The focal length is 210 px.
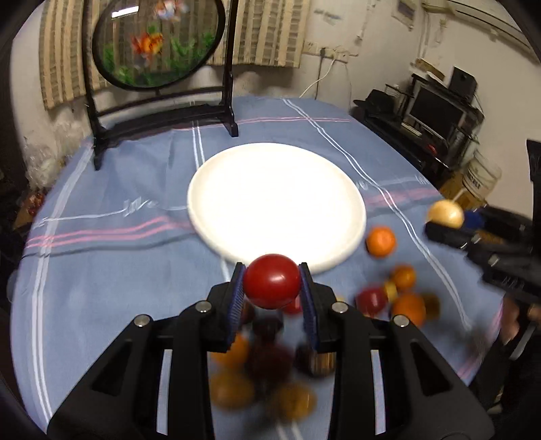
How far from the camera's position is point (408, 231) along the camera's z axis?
30.6 cm

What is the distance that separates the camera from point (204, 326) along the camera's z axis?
0.225 feet

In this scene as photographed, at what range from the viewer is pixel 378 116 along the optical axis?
102.8cm

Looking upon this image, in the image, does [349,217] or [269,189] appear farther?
[269,189]

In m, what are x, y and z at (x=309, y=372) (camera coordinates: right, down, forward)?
(0.036, 0.143, 0.147)

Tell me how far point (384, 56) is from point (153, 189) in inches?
64.89

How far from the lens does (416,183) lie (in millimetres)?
401

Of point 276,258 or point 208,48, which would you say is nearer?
point 276,258

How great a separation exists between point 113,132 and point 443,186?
1.427 metres

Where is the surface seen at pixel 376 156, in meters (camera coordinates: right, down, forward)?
(0.263, -0.145, 0.456)

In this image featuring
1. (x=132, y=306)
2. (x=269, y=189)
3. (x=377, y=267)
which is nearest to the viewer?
(x=132, y=306)

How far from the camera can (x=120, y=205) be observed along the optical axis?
26.8 cm

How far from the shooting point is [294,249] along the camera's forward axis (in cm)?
26.0

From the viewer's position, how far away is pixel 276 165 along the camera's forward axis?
1.193 feet

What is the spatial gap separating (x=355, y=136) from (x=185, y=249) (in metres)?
0.506

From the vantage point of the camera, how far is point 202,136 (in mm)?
447

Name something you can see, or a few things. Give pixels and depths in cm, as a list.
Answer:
- glossy red round fruit (271,281): 9.7 cm

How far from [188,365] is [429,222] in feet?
0.583
